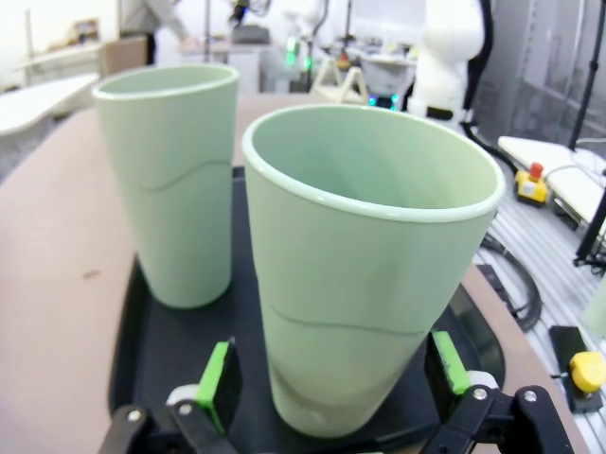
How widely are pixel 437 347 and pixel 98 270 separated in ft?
0.895

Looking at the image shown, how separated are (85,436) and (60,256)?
187 mm

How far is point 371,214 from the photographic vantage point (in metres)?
0.069

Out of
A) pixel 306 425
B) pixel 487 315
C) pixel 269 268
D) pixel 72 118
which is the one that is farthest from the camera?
pixel 72 118

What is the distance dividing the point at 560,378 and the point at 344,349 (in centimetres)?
44.2

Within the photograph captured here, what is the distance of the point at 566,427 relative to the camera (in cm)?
16.4

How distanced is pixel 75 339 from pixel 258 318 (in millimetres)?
140

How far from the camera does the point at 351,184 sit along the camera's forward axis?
128 mm

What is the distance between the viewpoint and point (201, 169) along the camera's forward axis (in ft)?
0.567

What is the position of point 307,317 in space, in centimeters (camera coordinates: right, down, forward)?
(0.1, 2.5, 10.1)

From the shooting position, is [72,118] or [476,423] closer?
[476,423]

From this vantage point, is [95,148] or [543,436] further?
[95,148]

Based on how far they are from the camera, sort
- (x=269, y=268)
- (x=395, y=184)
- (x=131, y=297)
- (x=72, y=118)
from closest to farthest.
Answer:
(x=269, y=268) < (x=395, y=184) < (x=131, y=297) < (x=72, y=118)

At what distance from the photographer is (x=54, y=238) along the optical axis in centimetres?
28.9

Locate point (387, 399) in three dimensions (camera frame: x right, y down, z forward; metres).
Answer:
(0.051, 0.103, 0.191)

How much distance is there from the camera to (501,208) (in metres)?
0.696

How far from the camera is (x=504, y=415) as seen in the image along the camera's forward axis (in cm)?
7.9

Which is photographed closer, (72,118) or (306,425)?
(306,425)

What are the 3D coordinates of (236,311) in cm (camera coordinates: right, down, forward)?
(-5.0, 5.8, 24.3)

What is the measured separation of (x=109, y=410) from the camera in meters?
0.157

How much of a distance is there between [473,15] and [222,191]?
0.550m

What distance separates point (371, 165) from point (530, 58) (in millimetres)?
3145

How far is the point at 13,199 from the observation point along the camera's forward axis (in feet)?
1.119
